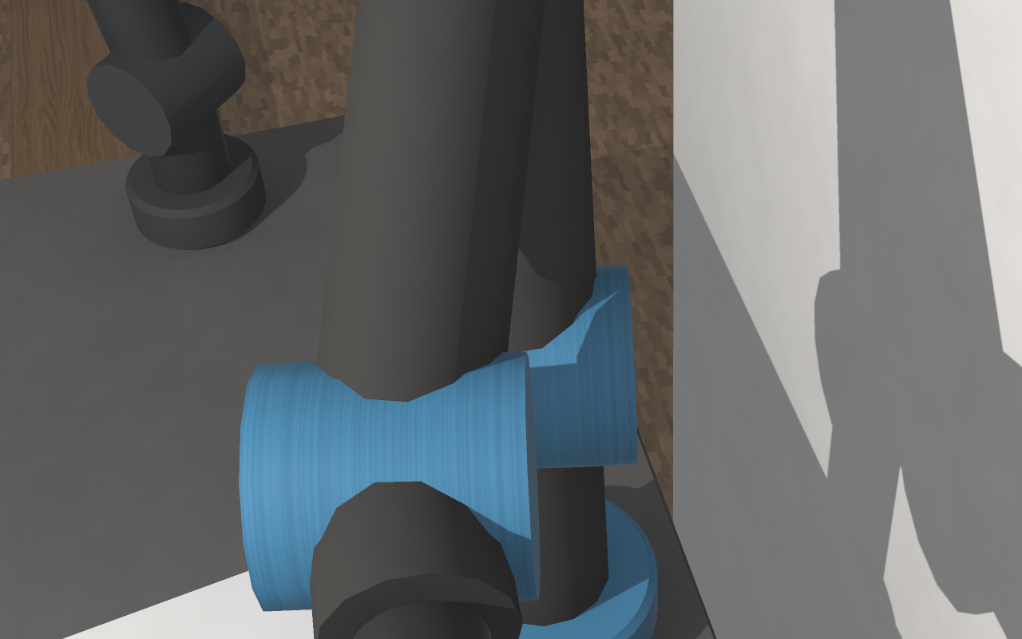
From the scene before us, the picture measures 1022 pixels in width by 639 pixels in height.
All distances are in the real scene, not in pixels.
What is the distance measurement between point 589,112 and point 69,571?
58.05 inches

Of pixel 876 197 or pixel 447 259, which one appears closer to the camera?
pixel 447 259

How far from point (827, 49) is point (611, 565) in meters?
0.297

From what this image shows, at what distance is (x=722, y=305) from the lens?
1.242 meters

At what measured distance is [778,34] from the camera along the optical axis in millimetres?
969

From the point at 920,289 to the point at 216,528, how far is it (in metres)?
0.405

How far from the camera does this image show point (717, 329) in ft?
4.177

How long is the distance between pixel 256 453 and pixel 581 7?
22.8cm

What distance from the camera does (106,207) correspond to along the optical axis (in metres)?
1.135

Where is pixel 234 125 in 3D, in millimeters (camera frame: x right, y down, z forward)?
(-386, -271, 2317)

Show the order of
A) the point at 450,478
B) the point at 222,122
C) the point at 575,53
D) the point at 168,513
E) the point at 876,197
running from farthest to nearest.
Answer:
1. the point at 222,122
2. the point at 168,513
3. the point at 876,197
4. the point at 575,53
5. the point at 450,478

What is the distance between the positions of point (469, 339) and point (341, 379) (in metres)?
0.047

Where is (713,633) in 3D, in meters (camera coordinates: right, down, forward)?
(0.105, 0.163, 0.859)

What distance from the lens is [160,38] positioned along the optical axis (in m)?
1.008

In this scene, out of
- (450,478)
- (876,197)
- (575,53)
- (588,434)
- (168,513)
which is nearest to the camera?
(450,478)

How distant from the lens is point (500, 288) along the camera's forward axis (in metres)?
0.588

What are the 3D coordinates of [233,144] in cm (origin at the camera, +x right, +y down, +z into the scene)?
(-18.7, -11.7, 111.7)

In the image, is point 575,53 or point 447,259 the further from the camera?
point 575,53

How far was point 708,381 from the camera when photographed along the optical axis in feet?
4.398

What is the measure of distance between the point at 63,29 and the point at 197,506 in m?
1.369

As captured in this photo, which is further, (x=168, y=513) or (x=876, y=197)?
(x=168, y=513)

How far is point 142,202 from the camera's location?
1.082 meters

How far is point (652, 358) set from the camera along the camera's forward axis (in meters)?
1.945
